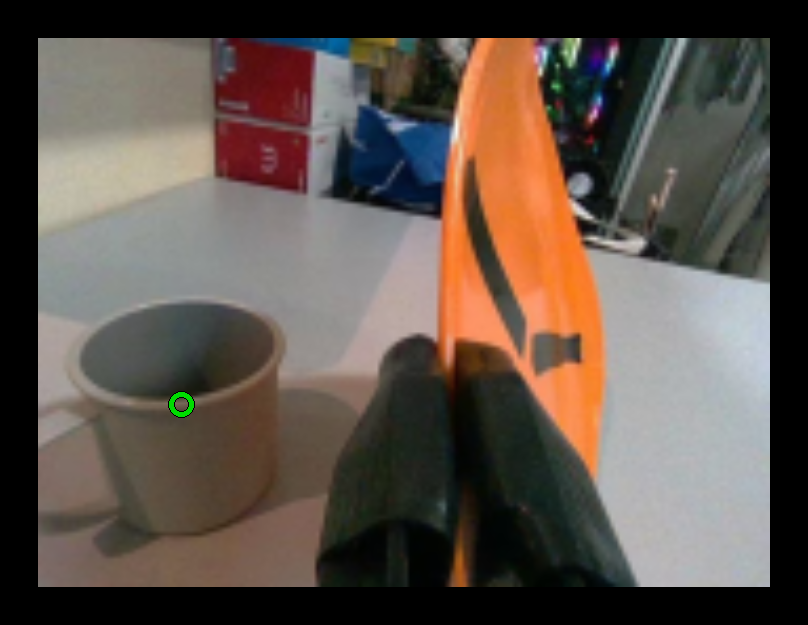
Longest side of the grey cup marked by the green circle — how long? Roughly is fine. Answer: 108mm
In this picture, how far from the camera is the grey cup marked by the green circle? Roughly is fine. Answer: 168mm
